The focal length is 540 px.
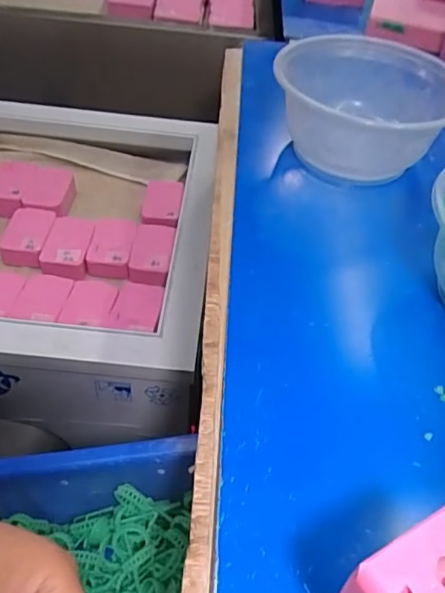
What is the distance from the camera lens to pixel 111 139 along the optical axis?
71.3 centimetres

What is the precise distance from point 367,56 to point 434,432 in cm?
29.9

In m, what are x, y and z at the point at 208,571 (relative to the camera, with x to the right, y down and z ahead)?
(-0.006, 0.110, 0.214)

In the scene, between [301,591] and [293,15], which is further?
[293,15]

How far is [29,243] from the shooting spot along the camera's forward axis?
565 mm

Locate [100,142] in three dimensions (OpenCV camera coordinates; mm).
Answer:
(-161, -203, 715)

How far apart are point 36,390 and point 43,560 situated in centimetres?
31.8

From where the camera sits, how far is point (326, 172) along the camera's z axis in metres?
0.398

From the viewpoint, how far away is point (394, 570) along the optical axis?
0.487 ft

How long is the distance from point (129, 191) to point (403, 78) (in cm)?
37.2

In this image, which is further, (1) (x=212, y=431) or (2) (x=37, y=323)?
(2) (x=37, y=323)

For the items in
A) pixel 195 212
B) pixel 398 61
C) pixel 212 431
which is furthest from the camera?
pixel 195 212

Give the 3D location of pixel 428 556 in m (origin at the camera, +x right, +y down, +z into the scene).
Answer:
(0.058, 0.074, 0.151)

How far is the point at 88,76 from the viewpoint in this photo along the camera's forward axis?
849 mm

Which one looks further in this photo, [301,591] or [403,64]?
[403,64]

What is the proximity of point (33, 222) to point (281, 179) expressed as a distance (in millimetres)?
321

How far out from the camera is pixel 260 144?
0.417 metres

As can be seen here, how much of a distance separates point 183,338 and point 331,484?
25.2 centimetres

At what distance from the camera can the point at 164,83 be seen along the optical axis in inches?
33.91

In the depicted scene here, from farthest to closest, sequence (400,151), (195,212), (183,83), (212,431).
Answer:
(183,83) → (195,212) → (400,151) → (212,431)

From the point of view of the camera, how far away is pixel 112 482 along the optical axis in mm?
338

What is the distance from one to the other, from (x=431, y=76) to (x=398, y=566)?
0.367 meters

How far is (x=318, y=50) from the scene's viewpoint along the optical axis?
1.370 feet
